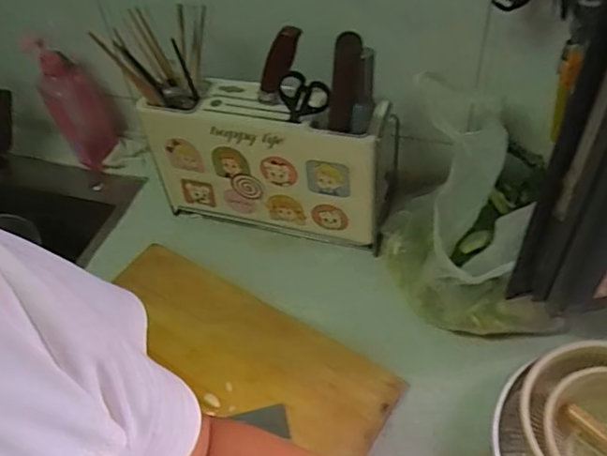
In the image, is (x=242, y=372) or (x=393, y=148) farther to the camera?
(x=393, y=148)

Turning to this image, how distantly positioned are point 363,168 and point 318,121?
0.282 ft

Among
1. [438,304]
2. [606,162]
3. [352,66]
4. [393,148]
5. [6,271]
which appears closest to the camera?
[6,271]

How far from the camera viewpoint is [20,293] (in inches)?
8.70

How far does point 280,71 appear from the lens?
751 mm

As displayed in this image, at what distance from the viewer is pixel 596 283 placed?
0.582 metres

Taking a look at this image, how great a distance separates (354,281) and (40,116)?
0.715 metres

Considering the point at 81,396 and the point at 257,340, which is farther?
the point at 257,340

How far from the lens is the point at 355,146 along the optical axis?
71.8 cm

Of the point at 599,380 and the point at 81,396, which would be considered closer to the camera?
the point at 81,396

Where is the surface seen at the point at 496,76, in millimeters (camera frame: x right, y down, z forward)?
(270, -211, 782)

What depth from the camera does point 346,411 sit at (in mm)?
693

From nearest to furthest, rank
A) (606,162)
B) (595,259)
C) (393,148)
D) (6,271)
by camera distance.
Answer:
(6,271) < (606,162) < (595,259) < (393,148)

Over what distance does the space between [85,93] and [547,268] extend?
0.816 meters

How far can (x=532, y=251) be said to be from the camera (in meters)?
0.622

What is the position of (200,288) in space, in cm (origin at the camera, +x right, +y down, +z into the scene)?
(-15.3, 9.0, 83.7)

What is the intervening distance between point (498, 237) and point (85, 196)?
740mm

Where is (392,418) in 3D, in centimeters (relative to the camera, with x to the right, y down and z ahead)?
(11.2, 24.0, 70.9)

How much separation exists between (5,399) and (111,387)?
5.3cm

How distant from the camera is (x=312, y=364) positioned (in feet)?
2.429

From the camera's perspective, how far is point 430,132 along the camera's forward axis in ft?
2.834

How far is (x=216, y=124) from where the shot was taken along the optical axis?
770 millimetres

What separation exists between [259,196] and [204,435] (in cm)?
49.4
